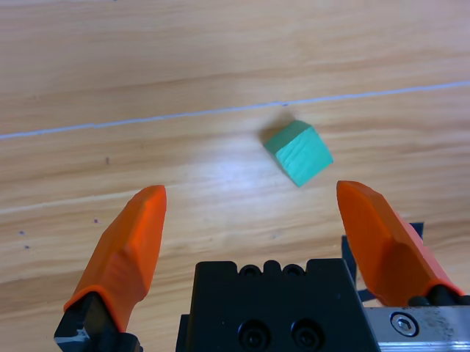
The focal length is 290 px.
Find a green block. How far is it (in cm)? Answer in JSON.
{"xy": [297, 147], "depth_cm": 24.4}
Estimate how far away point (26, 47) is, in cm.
22.9
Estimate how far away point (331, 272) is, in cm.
7.6
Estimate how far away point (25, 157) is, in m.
0.255
